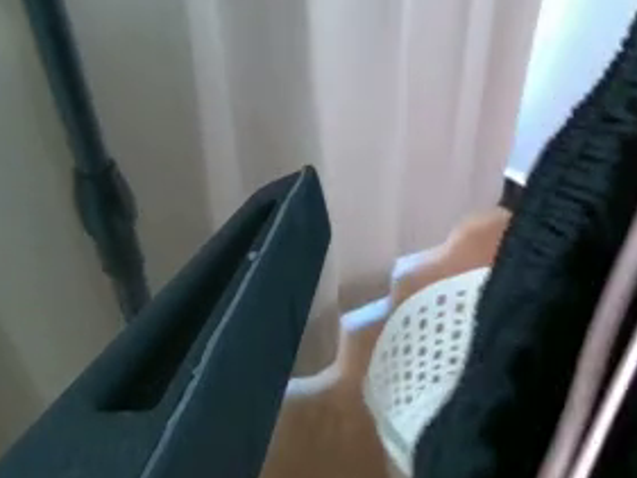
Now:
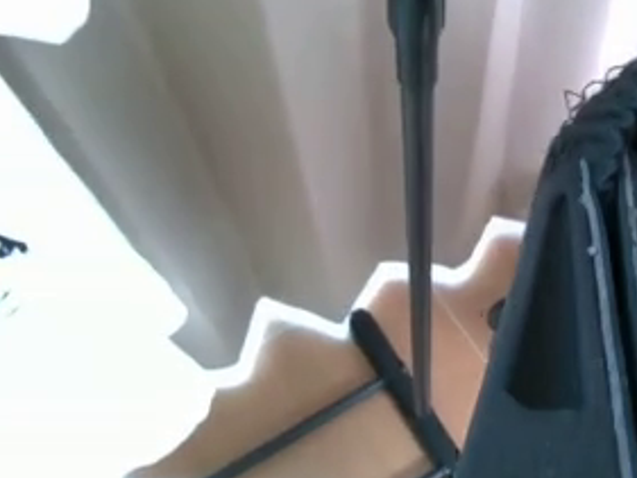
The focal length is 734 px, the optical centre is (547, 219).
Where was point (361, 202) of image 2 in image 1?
hidden
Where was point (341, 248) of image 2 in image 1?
hidden
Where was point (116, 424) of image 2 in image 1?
out of view
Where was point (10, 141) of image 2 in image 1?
out of view
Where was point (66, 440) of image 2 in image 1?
out of view
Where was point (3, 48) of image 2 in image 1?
out of view
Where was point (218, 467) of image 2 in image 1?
out of view
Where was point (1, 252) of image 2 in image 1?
out of view
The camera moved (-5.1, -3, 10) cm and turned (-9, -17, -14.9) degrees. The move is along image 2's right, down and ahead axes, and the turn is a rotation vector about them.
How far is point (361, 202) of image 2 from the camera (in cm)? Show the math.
In image 1: hidden, so can't triangulate
Estimated depth ≈ 92.0 cm
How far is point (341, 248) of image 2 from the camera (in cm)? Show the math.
In image 1: hidden, so can't triangulate
Estimated depth ≈ 97.7 cm
